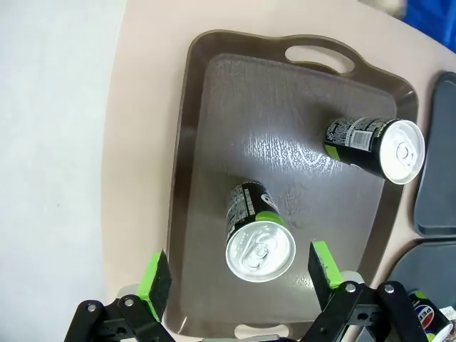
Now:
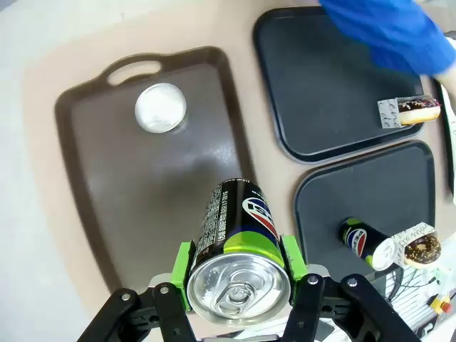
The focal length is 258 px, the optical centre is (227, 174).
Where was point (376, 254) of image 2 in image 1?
[438, 334]
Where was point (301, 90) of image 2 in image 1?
[444, 164]
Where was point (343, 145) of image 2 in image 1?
[445, 226]
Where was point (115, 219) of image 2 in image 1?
[213, 228]
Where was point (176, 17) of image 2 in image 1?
[377, 24]
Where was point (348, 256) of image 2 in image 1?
hidden
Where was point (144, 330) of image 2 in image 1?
on the gripper
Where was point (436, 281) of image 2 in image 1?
out of view
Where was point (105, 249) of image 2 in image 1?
[179, 258]
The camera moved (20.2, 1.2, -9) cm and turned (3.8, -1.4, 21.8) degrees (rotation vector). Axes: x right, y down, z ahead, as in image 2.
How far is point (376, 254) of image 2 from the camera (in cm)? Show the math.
Same point in image 1: (438, 334)
Lens distortion: too large to triangulate
Depth by eye ~ 31.5 cm
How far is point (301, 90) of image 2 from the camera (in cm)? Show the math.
Same point in image 1: (444, 164)
Lens distortion: too large to triangulate
Depth by eye ~ 39.0 cm
